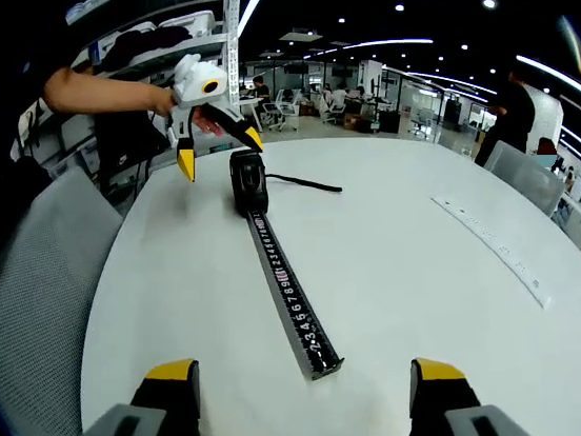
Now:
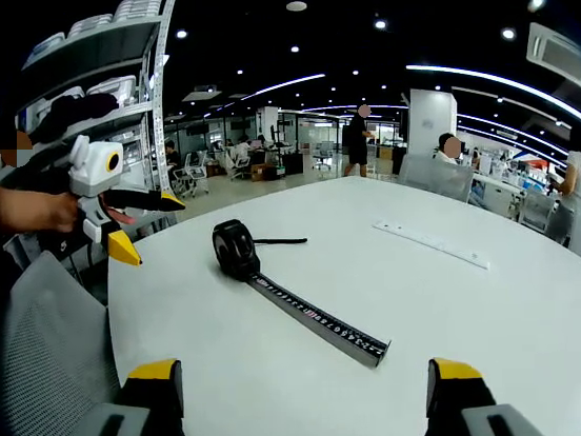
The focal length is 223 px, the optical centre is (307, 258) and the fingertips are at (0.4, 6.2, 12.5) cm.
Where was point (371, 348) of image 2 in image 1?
[319, 354]
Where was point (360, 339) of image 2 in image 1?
[314, 334]
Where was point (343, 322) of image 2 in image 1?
[309, 303]
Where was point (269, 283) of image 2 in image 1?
[266, 226]
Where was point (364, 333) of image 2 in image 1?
[323, 329]
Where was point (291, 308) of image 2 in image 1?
[266, 261]
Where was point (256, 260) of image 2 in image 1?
[264, 197]
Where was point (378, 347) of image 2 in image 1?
[327, 356]
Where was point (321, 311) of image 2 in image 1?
[294, 276]
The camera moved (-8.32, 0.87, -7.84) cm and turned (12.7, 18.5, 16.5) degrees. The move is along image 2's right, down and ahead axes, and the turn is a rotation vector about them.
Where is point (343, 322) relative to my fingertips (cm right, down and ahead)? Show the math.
In image 1: (309, 303)
Lens distortion: small
Without the rotation = (309, 303) rotated by (-12.7, -18.5, -16.5) degrees = (255, 369)
Disparity in x = 255 − 343 = -88 px
Pixels from centre = 255 − 307 = -52 px
Depth = (focal length × move right − pixels from centre × move ahead) / disparity = (223 × (-8.32) − (-52) × (-7.84)) / (-88) = (-1855.36 − 407.68) / (-88) = -2263.04 / (-88) = 25.7 cm
Right of the camera ≈ 4.4 cm
Down from the camera ≈ 7.8 cm
Offset = (right, down, depth) − fingertips = (4.4, 7.8, 25.7) − (0.4, 6.2, 12.5) = (4.0, 1.6, 13.2) cm
Between the fingers? no
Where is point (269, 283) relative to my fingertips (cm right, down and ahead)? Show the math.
In image 1: (266, 226)
Lens distortion: small
Without the rotation = (266, 226) rotated by (-12.7, -18.5, -16.5) degrees = (183, 300)
Disparity in x = 183 − 269 = -86 px
Pixels from centre = 183 − 307 = -124 px
Depth = (focal length × move right − pixels from centre × move ahead) / disparity = (223 × (-8.32) − (-124) × (-7.84)) / (-86) = (-1855.36 − 972.16) / (-86) = -2827.52 / (-86) = 32.9 cm
Right of the camera = (x − centre x) × depth / focal length = (269 − 307) × 32.9 / 223 = -5.6 cm
Down from the camera = (y − centre y) × depth / focal length = (283 − 258) × 32.9 / 223 = 3.7 cm
Offset = (right, down, depth) − fingertips = (-5.6, 3.7, 32.9) − (0.4, 6.2, 12.5) = (-6.0, -2.5, 20.4) cm
Between the fingers? no
